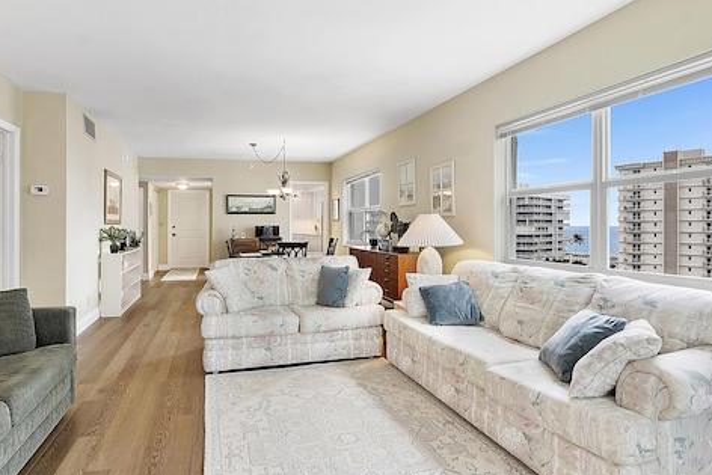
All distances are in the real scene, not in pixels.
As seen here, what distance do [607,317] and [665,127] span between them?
1.30 m

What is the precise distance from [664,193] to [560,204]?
0.82 metres

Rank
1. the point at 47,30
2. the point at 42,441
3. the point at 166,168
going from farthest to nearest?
the point at 166,168
the point at 47,30
the point at 42,441

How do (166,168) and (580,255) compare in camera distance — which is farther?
(166,168)

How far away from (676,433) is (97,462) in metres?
2.61

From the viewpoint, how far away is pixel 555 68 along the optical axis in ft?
11.0

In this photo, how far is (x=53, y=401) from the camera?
2.31 metres

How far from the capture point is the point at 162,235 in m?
10.4

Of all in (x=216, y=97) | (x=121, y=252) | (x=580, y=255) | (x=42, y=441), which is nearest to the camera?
(x=42, y=441)

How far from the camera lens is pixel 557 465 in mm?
2020

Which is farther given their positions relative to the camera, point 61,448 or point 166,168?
point 166,168

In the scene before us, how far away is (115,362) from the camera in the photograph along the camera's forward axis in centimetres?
369

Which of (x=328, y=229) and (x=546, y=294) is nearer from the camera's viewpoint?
(x=546, y=294)

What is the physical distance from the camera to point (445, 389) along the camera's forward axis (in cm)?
285

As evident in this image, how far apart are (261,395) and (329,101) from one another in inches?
122

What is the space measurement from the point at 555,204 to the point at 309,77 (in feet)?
7.73

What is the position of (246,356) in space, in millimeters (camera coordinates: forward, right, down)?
(3559, -903, 969)

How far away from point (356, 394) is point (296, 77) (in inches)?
107

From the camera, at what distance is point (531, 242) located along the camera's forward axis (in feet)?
12.8

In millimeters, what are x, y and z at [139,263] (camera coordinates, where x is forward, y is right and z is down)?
(6908, -3530, 412)

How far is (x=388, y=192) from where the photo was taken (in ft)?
21.2

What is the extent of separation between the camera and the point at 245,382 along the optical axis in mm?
3318

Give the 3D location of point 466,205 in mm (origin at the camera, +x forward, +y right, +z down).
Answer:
(4489, 1094, -324)
